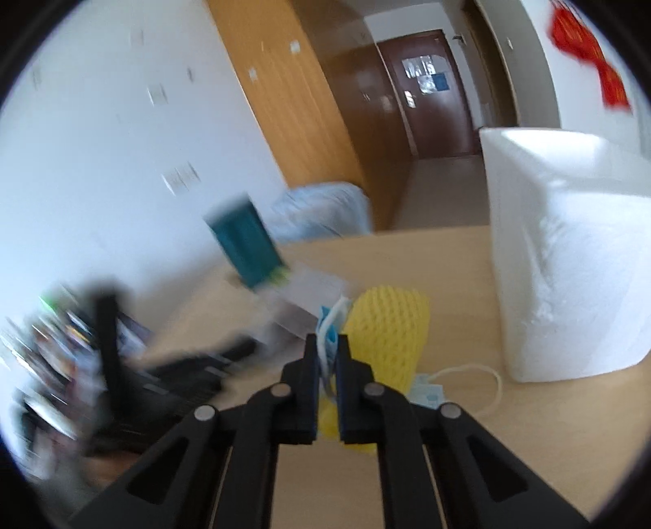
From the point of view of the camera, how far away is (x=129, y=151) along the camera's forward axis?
0.761 meters

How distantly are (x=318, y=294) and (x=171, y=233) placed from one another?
3.530 ft

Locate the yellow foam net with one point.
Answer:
(386, 329)

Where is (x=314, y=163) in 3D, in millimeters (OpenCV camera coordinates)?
(-80, -749, 1531)

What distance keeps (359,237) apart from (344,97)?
4.628ft

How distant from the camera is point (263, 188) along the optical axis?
1.548 m

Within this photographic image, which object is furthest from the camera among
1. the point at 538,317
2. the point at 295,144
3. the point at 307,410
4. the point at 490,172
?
the point at 295,144

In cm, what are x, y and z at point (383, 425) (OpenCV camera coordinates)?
(1.7, 4.3, 6.2)

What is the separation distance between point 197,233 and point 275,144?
855 millimetres

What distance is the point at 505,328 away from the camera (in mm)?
167

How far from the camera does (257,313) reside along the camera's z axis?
357mm

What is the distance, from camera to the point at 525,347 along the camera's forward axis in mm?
118

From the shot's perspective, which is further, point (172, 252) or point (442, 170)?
point (442, 170)

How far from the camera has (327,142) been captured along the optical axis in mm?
1400

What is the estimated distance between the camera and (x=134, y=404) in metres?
0.102

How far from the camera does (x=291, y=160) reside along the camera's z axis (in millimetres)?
1576

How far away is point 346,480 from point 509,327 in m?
0.170

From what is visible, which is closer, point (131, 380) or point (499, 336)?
point (131, 380)
